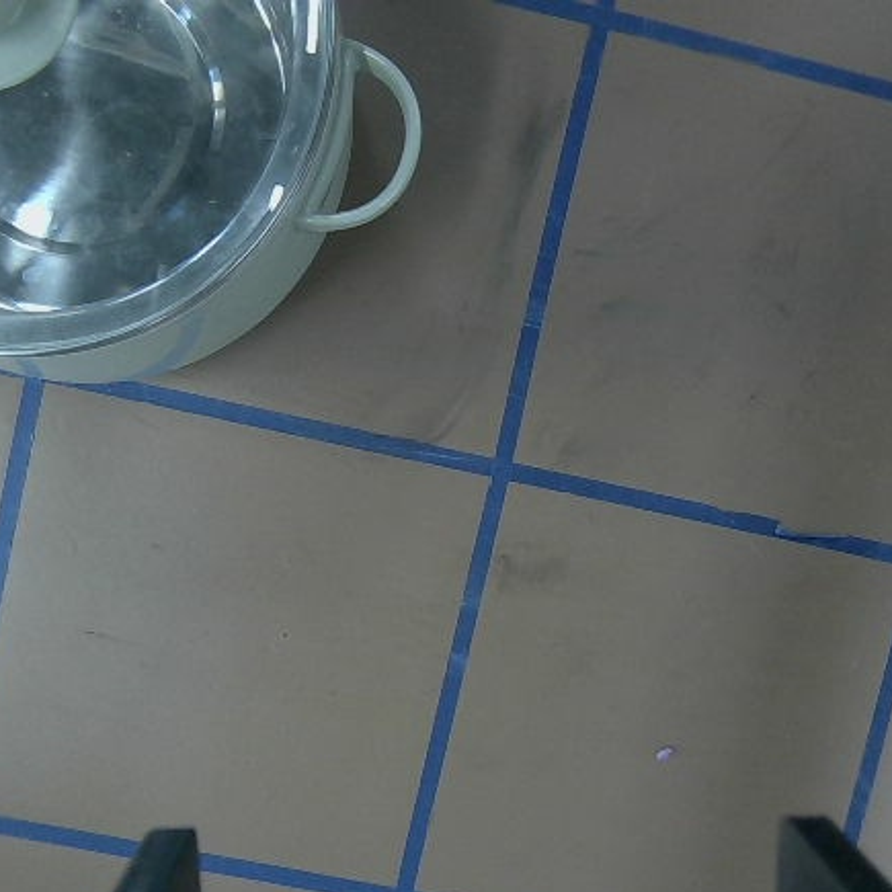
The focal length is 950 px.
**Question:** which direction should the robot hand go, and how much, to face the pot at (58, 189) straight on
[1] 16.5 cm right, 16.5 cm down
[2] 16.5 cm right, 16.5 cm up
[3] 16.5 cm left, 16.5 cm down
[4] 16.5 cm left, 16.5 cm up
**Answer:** 4

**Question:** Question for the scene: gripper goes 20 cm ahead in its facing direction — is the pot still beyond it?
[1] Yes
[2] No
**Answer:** 1

